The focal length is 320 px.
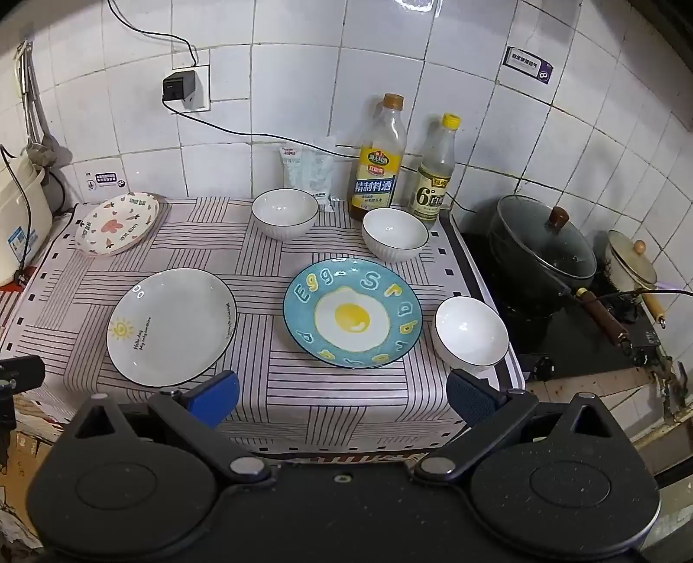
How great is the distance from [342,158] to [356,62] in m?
0.207

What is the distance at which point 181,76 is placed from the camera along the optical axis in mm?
389

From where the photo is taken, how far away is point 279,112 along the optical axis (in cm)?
52.7

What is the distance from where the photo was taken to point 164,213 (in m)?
0.598

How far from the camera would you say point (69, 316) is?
412 mm

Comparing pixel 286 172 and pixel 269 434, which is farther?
pixel 286 172

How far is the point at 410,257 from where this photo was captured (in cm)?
54.7

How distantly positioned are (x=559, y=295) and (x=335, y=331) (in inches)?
16.89

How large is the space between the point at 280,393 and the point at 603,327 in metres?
0.506

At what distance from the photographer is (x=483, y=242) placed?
2.455ft

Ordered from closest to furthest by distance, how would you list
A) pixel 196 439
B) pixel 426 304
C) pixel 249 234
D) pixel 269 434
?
1. pixel 196 439
2. pixel 269 434
3. pixel 426 304
4. pixel 249 234

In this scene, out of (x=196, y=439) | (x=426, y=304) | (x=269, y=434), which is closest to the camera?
(x=196, y=439)

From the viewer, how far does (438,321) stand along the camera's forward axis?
449 millimetres

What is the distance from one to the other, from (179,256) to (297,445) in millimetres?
397

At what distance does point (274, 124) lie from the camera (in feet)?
1.793

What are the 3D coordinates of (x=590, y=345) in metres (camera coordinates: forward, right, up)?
(0.642, 0.640, -0.118)

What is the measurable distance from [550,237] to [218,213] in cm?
67.9

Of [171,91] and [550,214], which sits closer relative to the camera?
[171,91]

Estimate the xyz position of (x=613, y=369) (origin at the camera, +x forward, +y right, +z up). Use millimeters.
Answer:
(626, 735, -189)

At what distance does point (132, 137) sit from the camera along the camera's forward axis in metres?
0.509

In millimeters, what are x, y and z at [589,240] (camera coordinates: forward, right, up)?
(820, 819, 197)

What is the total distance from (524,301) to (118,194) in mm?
943

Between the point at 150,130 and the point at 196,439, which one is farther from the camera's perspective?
the point at 150,130
